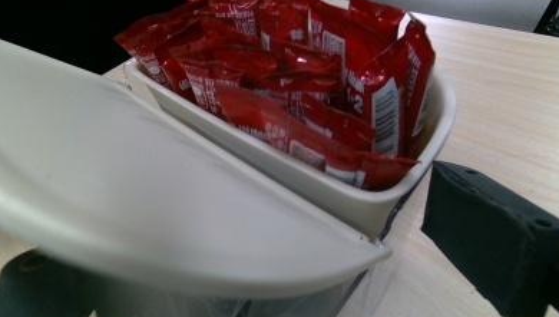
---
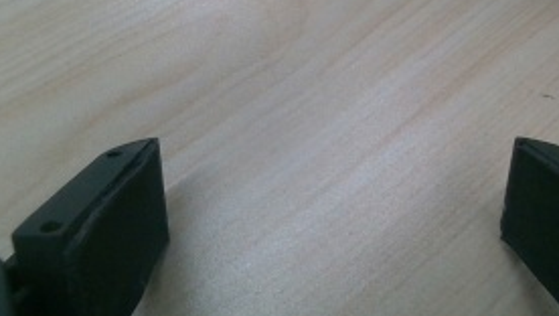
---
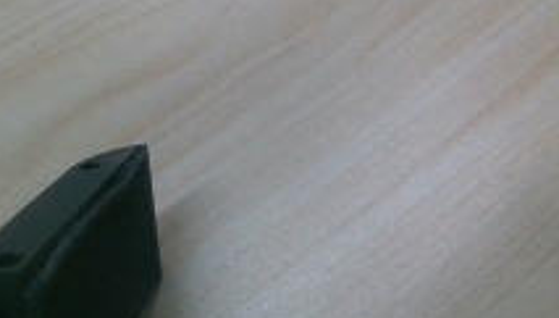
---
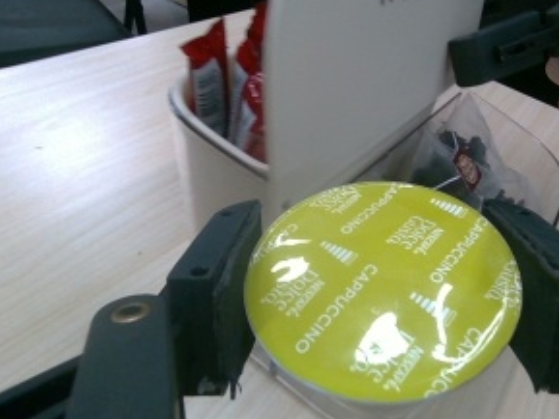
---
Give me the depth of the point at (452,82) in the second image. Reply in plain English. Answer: About 12.1 centimeters from the camera.
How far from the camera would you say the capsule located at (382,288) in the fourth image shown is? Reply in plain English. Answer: It's 7.2 centimeters away.
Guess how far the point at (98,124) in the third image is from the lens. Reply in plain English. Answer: Around 11.9 centimeters.
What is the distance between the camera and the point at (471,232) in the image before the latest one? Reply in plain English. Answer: Depth: 10.4 centimeters.
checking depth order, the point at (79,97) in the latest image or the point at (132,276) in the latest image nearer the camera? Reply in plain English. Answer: The point at (132,276) in the latest image, it seems.
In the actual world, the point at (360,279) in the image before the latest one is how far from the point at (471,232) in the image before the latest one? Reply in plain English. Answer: That's roughly 2.3 centimeters.
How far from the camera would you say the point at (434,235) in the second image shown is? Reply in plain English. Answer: 10.2 centimeters, roughly.
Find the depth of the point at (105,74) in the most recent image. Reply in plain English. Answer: 43.8 centimeters, roughly.
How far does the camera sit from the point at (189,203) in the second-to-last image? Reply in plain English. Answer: Depth: 11.0 centimeters.
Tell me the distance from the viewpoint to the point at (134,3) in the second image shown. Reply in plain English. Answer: Roughly 13.6 centimeters from the viewpoint.
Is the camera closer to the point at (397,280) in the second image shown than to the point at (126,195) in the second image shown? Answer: No
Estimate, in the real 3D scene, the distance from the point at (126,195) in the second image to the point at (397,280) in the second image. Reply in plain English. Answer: Around 6.1 centimeters, point to point.
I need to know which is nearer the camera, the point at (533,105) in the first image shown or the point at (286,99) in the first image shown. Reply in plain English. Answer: That's the point at (286,99) in the first image shown.
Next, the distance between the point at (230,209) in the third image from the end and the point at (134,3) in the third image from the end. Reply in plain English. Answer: Close to 7.6 centimeters.
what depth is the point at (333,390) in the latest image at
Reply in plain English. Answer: 6.4 centimeters or so.
